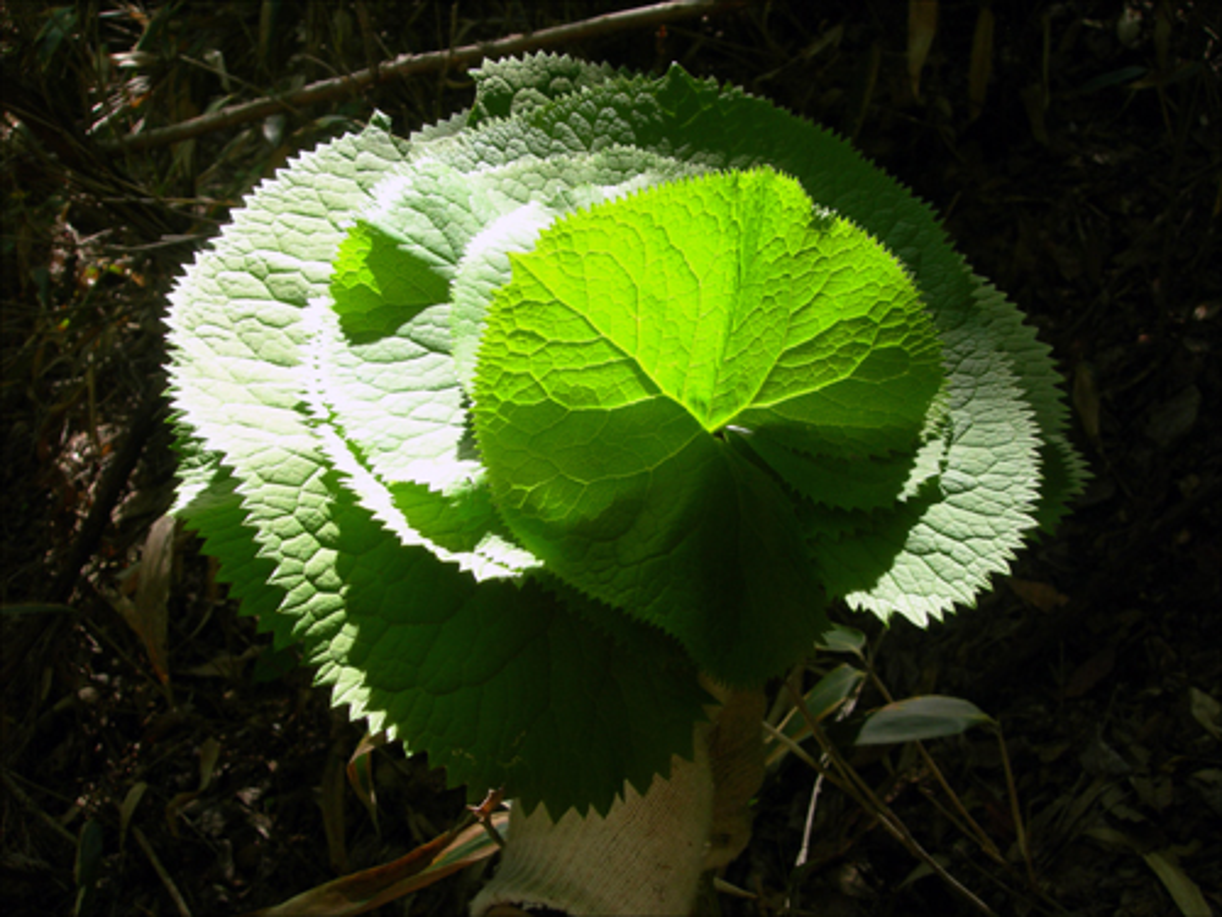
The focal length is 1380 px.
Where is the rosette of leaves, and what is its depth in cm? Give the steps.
Pixel: (595, 414)
Edges: (184, 436), (1049, 392)
Size in pixels = sqrt((1049 - 184)^2 + (436 - 392)^2) = 866 px
Real size: about 30.0 cm
Depth = focal length * real size / size in pixels = 1380 * 30.0 / 866 = 47.8 cm
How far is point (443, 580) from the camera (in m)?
0.486
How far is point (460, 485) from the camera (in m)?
0.467
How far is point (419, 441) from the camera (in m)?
0.475
